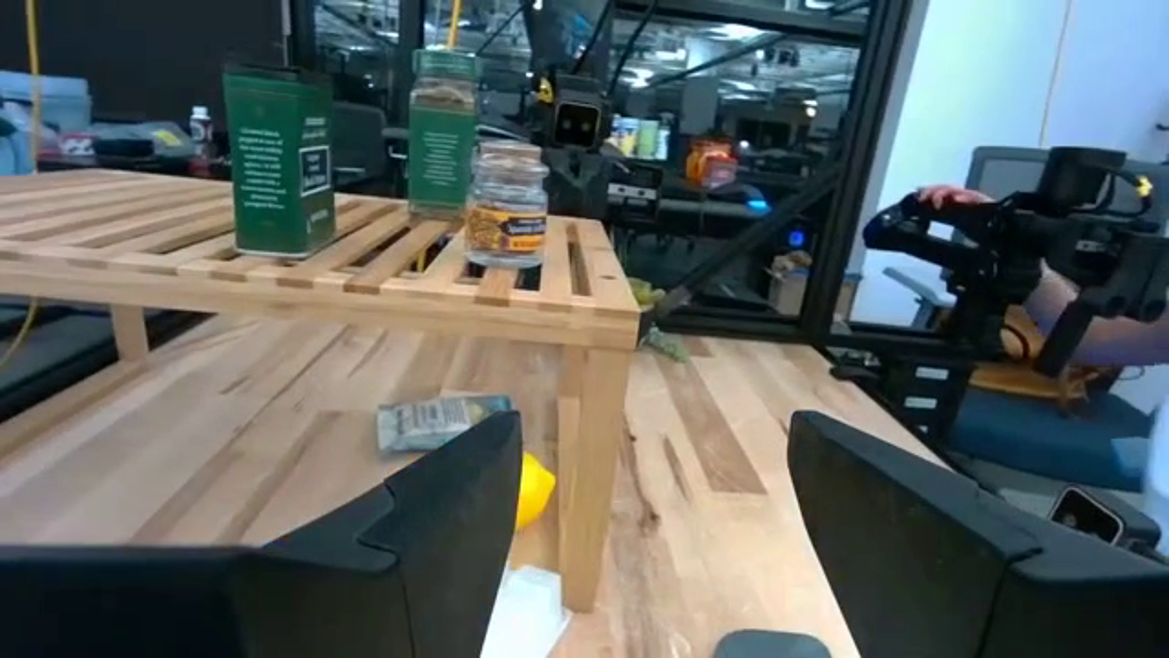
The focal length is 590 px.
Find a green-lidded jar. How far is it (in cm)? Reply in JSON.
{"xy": [444, 97], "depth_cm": 37.6}
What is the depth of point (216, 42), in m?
2.68
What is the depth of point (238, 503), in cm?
35.6
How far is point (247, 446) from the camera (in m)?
0.41
